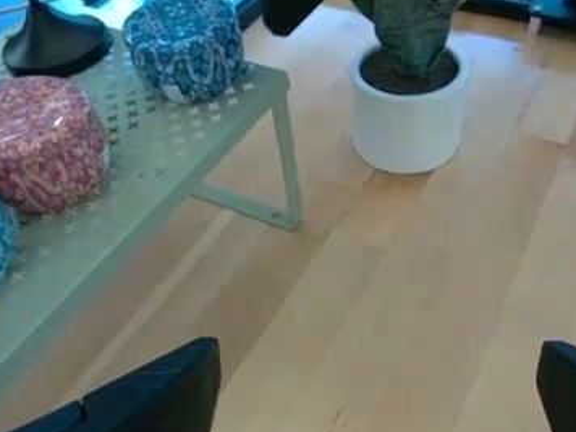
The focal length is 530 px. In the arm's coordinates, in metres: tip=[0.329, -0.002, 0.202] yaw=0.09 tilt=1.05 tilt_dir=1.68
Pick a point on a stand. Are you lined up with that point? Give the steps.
Stand: at (59, 46)
Going straight down, the gripper lands: below the image
Error right in the image ≈ -0.180 m
Error up in the image ≈ 0.257 m
Image right, in the arm's axes = (cos(yaw), sin(yaw)) = (cos(0.09), sin(0.09)) = (0.996, 0.090)
Image up, in the arm's axes = (-sin(yaw), cos(yaw)) = (-0.090, 0.996)
Move = error right * image right + error up * image up = -0.180 * (0.996, 0.090) + 0.257 * (-0.090, 0.996) = (-0.202, 0.240) m
Target = tip + move = (0.329, -0.002) + (-0.202, 0.240) = (0.127, 0.238) m
Length of the move = sqrt((-0.202)^2 + 0.240^2) = 0.314 m
Lined up (within 0.02 m)? 0.314 >= 0.02, so no
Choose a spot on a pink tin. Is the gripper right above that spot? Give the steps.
Pink tin: at (26, 133)
Going straight down, the gripper lands: below the image
Error right in the image ≈ -0.143 m
Error up in the image ≈ 0.133 m
Image right, in the arm's axes = (cos(yaw), sin(yaw)) = (cos(0.09), sin(0.09)) = (0.996, 0.090)
Image up, in the arm's axes = (-sin(yaw), cos(yaw)) = (-0.090, 0.996)
Move = error right * image right + error up * image up = -0.143 * (0.996, 0.090) + 0.133 * (-0.090, 0.996) = (-0.154, 0.120) m
Target = tip + move = (0.329, -0.002) + (-0.154, 0.120) = (0.175, 0.118) m
Length of the move = sqrt((-0.154)^2 + 0.120^2) = 0.195 m
Lined up (within 0.02 m)? 0.195 >= 0.02, so no
